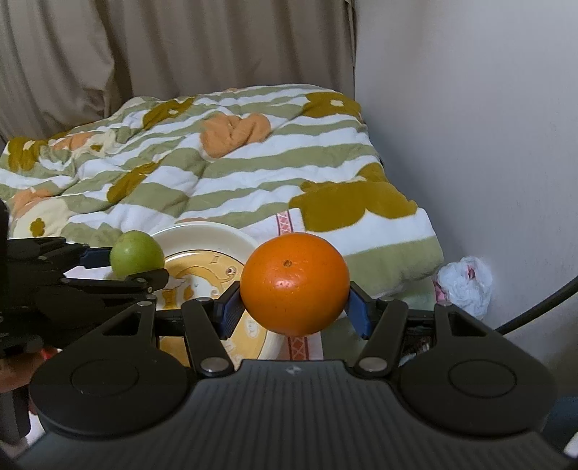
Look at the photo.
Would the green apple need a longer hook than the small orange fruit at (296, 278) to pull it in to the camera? yes
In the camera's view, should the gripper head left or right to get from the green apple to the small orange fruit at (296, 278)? right
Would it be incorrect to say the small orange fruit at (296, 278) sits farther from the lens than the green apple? yes
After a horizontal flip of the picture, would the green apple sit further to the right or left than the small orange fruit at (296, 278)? right
